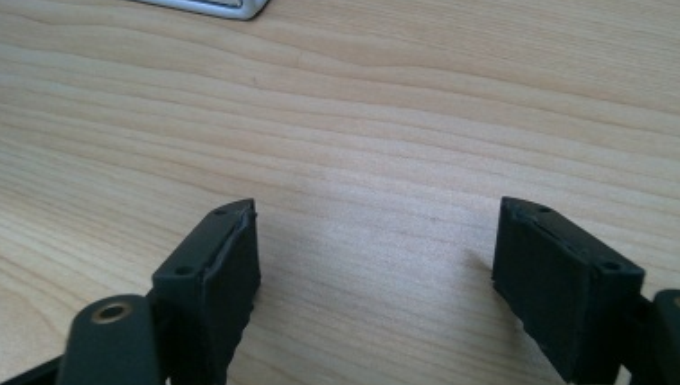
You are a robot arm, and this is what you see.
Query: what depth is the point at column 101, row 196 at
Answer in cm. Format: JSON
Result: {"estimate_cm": 12.0}
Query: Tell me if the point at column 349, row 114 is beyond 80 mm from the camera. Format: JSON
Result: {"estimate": true}
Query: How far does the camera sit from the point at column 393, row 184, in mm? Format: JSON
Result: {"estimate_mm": 121}
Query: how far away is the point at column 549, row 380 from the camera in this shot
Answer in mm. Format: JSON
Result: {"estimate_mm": 92}
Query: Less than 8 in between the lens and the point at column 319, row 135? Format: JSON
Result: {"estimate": true}
